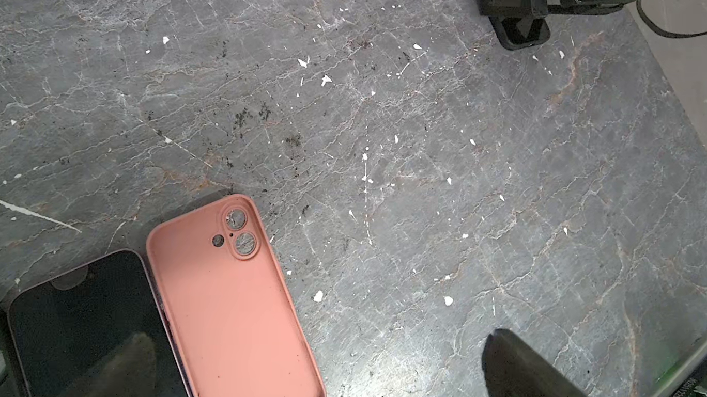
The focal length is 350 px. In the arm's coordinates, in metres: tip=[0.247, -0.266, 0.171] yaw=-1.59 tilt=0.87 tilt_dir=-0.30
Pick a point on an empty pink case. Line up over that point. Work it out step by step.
Empty pink case: at (240, 337)
Going straight down, the gripper lands at: (250, 324)
Gap right in the picture ≈ -0.006 m
Gap up in the picture ≈ -0.007 m
Picture right, in the arm's axes = (cos(yaw), sin(yaw)) = (cos(-1.59), sin(-1.59)) = (-0.019, -1.000)
Picture up, in the arm's axes = (-sin(yaw), cos(yaw)) = (1.000, -0.019)
Move = gap right × picture right + gap up × picture up = -0.006 × (-0.019, -1.000) + (-0.007) × (1.000, -0.019) = (-0.007, 0.006) m
Goal = tip + move = (0.247, -0.266) + (-0.007, 0.006) = (0.240, -0.260) m
Distance to move = √((-0.007)² + 0.006²) = 0.009 m
Lined up to begin with (within 0.02 m)? 0.009 < 0.02, so yes
